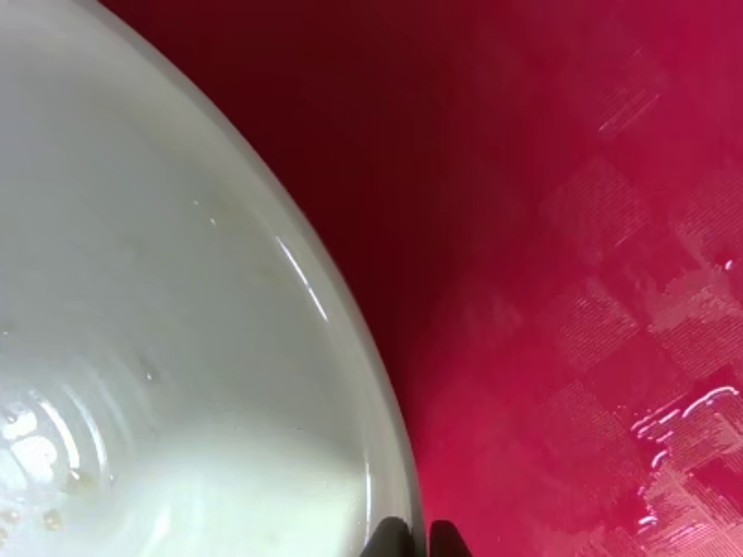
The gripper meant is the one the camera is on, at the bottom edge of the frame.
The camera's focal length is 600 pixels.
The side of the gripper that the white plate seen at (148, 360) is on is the left.
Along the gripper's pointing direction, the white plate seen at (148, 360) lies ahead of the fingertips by 2 centimeters.
